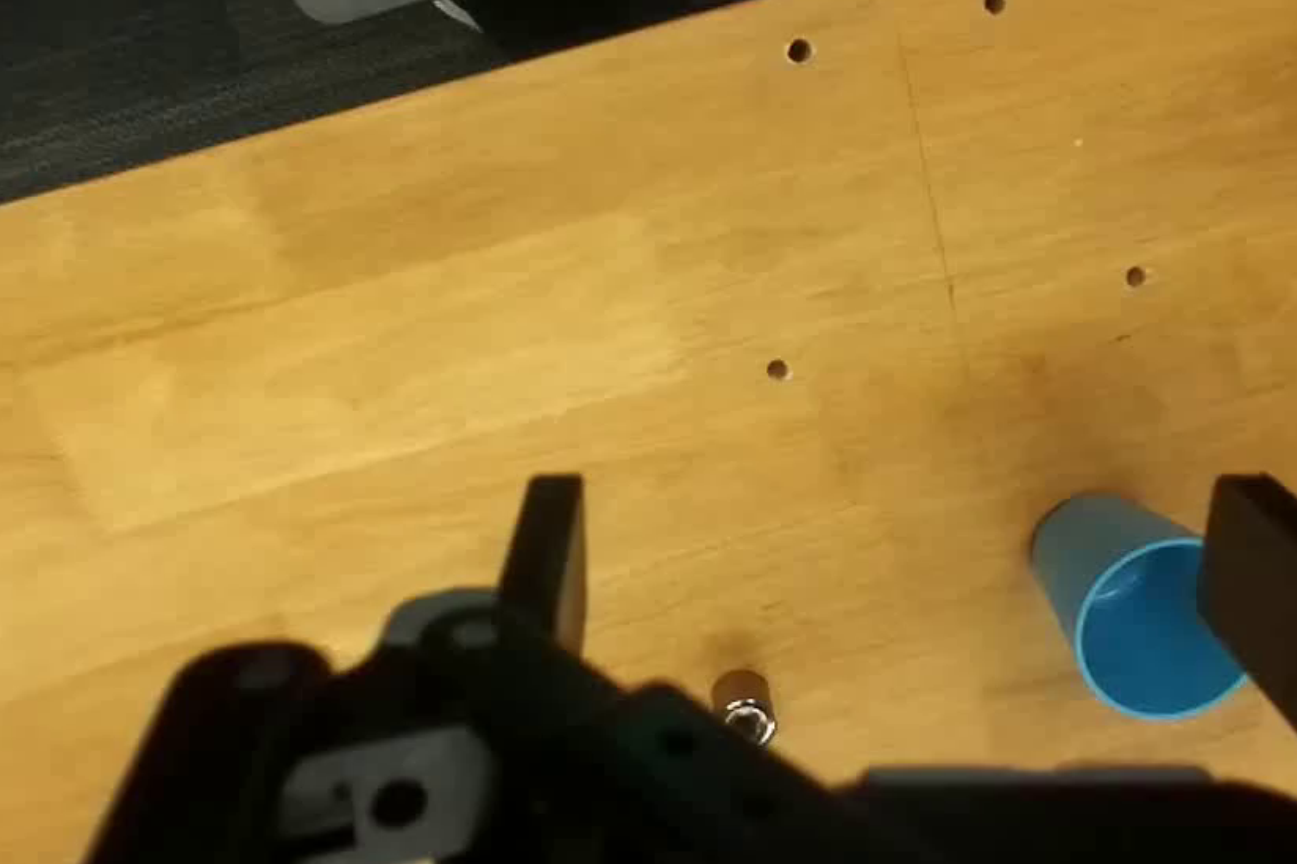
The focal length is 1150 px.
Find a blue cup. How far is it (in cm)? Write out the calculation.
Location: (1140, 624)
Endpoints: (1088, 493), (1192, 716)
Span in pixels = sqrt((1192 - 1088)**2 + (716 - 493)**2) = 246 px
True span ~ 10.0 cm
Distance = focal length * true span / span in pixels = 1150 * 10.0 / 246 = 46.7 cm
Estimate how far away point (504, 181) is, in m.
0.477
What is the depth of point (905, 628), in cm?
53.7
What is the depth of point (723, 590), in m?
0.529
